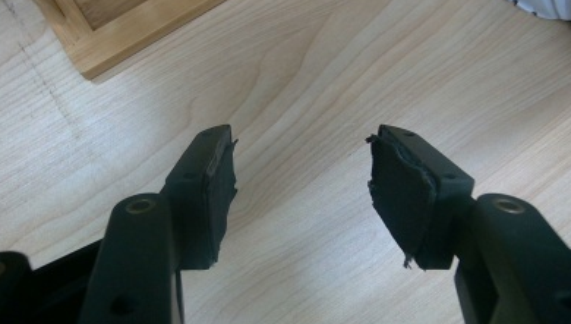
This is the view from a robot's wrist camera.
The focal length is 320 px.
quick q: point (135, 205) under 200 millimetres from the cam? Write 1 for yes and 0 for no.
1
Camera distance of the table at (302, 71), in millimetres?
207 millimetres
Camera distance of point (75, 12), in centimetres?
19.1 centimetres
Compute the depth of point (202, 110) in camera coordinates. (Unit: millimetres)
199 millimetres
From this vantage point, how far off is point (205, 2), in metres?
0.199 metres
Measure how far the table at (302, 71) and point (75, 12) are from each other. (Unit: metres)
0.145 metres
